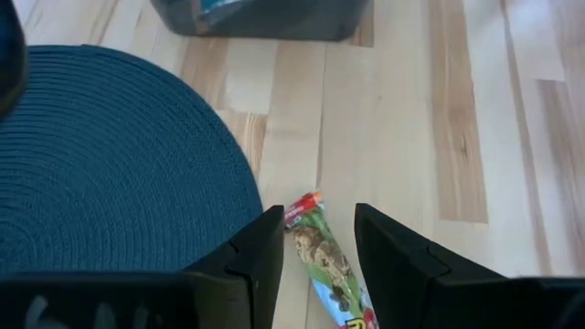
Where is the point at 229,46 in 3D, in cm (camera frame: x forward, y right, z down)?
(26.8, -5.9, -11.0)

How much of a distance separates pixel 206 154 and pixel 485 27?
291mm

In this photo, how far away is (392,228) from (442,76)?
234mm

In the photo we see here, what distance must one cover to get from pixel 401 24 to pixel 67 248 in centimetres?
33.6

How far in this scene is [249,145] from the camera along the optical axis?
0.236 meters

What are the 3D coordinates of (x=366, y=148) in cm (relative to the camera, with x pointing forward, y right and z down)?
(23.9, 5.8, -1.5)

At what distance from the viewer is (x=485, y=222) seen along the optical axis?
0.223 metres

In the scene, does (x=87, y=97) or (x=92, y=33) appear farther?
(x=92, y=33)

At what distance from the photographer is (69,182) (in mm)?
220

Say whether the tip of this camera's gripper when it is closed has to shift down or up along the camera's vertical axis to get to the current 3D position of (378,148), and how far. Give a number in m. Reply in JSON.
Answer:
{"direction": "up", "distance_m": 0.034}

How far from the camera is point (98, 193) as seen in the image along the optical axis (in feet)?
0.716

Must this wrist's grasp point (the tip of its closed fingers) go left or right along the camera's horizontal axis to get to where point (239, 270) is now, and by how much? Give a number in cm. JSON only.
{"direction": "left", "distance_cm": 2.1}

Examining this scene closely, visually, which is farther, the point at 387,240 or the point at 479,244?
the point at 479,244

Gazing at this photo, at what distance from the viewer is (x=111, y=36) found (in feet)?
0.877

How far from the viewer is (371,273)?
0.291ft

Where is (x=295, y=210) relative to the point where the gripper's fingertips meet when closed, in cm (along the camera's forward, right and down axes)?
(9.6, -0.9, 1.1)

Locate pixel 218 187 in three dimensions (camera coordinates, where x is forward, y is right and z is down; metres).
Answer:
(0.223, -0.057, 0.015)

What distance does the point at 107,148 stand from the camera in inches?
9.05

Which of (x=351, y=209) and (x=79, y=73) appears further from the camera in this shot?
(x=79, y=73)

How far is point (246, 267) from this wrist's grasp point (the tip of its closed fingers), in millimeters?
51

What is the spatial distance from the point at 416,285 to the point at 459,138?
219mm

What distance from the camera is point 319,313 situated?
199 mm

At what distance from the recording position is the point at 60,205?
0.703 ft

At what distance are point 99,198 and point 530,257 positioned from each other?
12.64 inches

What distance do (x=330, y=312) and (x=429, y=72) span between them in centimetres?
21.8

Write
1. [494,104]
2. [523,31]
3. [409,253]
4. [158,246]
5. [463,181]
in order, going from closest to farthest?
[409,253], [158,246], [463,181], [494,104], [523,31]

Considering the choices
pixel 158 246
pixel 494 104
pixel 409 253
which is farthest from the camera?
pixel 494 104
